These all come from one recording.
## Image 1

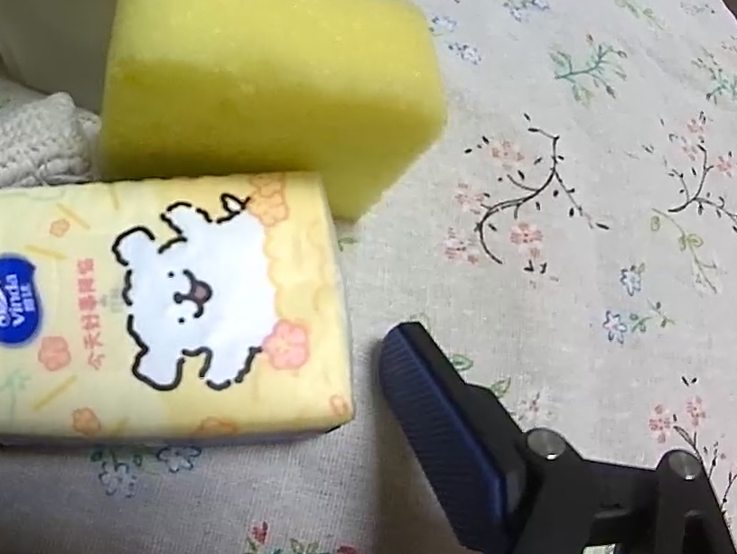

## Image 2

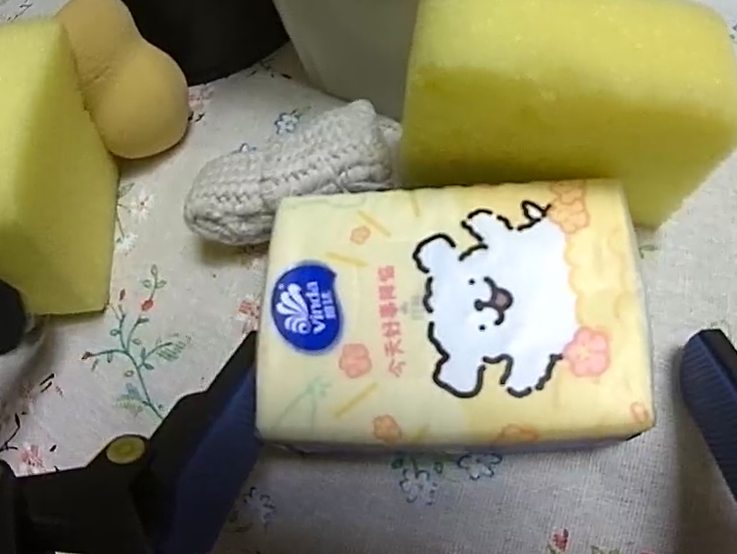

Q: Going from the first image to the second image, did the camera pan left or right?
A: left
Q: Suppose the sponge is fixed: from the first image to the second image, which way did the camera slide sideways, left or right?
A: left
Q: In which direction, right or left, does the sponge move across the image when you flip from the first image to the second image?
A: right
